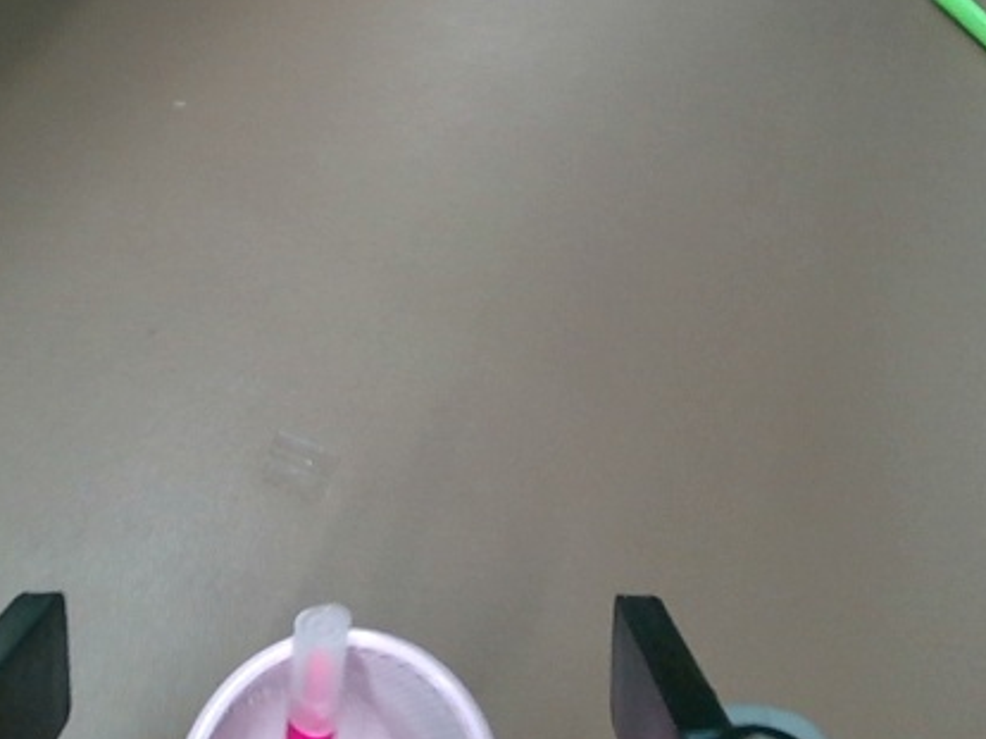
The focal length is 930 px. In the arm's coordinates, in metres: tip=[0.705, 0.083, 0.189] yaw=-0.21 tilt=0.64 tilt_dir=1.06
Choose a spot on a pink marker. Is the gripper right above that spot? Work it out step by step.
Pink marker: at (317, 661)
Going straight down, the gripper lands at: (290, 675)
Error right in the picture ≈ 0.008 m
Error up in the picture ≈ 0.003 m
Picture right, in the arm's axes = (cos(yaw), sin(yaw)) = (cos(-0.21), sin(-0.21)) = (0.978, -0.208)
Picture up, in the arm's axes = (-sin(yaw), cos(yaw)) = (0.208, 0.978)
Move = error right × picture right + error up × picture up = 0.008 × (0.978, -0.208) + 0.003 × (0.208, 0.978) = (0.008, 0.001) m
New position = tip + move = (0.705, 0.083) + (0.008, 0.001) = (0.713, 0.084) m
Length of the move = √(0.008² + 0.001²) = 0.008 m
Lined up (within 0.02 m)? 0.008 < 0.02, so yes
